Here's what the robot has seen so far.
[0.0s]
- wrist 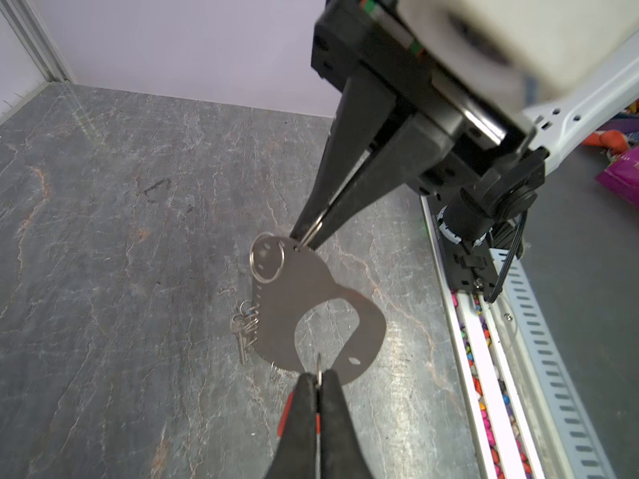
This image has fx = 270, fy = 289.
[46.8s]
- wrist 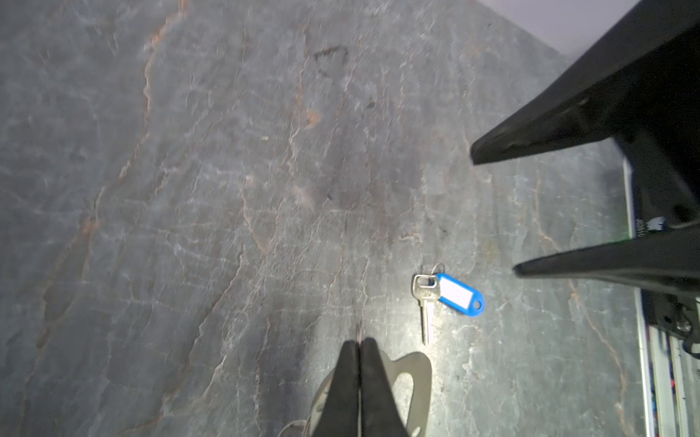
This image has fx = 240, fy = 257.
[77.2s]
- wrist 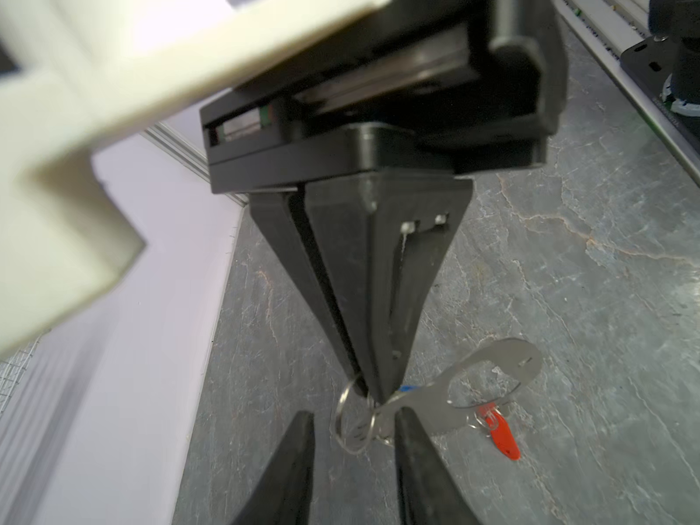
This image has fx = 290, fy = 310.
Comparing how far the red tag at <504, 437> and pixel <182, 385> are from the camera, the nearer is the red tag at <504, 437>.
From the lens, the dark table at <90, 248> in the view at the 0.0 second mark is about 33.0 centimeters away.
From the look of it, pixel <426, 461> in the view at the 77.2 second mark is 7.1 centimeters from the camera.
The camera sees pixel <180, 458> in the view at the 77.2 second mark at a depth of 50.3 centimeters.
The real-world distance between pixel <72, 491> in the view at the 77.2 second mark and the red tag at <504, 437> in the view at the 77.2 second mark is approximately 55.8 centimeters.
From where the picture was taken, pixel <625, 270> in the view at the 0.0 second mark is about 41.6 centimeters away.
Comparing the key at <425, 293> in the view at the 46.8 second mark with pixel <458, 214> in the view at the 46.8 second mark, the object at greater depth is pixel <458, 214> in the view at the 46.8 second mark.
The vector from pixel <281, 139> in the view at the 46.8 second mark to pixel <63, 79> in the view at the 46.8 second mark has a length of 16.5 centimeters.
